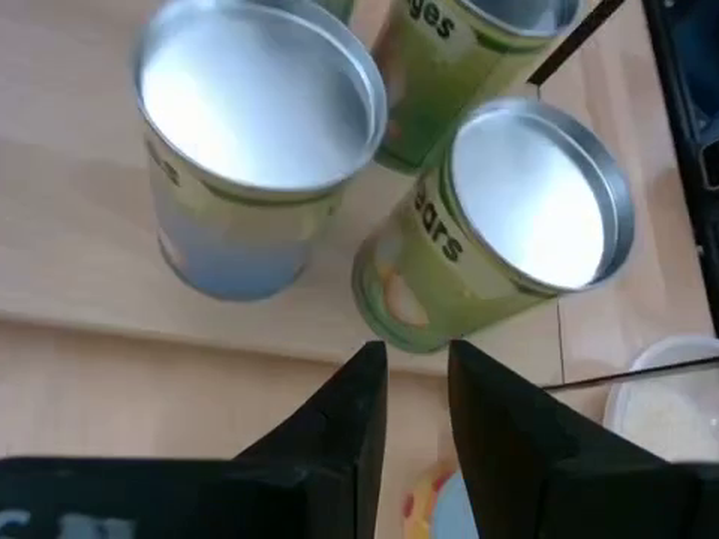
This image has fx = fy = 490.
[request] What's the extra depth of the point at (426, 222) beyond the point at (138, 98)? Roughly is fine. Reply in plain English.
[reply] Subtracting the depth of the point at (138, 98) from that of the point at (426, 222) gives 4 cm.
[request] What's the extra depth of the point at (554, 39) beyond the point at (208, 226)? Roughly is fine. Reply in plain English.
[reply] Subtracting the depth of the point at (208, 226) from that of the point at (554, 39) gives 4 cm.
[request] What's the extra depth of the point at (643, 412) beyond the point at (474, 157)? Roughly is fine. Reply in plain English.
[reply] Subtracting the depth of the point at (474, 157) from that of the point at (643, 412) gives 17 cm.
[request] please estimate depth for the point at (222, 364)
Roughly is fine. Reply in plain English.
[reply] The distance between the lens and the point at (222, 364) is 24 cm.
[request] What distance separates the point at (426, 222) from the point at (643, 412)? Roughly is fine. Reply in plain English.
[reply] Going straight from the point at (426, 222) to the point at (643, 412) covers 25 cm.
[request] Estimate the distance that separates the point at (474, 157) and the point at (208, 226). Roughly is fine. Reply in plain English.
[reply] The segment joining the point at (474, 157) and the point at (208, 226) has a length of 8 cm.
